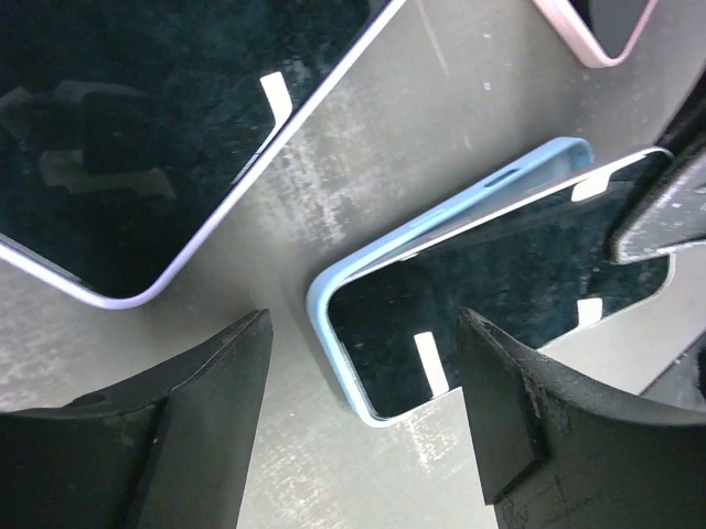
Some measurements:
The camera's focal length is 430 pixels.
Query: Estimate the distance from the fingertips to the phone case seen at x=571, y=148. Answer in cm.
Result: 12.5
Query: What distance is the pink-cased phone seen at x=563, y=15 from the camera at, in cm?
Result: 17.6
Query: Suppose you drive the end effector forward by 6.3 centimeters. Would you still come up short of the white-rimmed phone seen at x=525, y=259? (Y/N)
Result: N
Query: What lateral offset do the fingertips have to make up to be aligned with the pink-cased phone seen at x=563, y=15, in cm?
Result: right by 8.2
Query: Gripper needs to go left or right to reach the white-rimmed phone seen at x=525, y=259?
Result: right
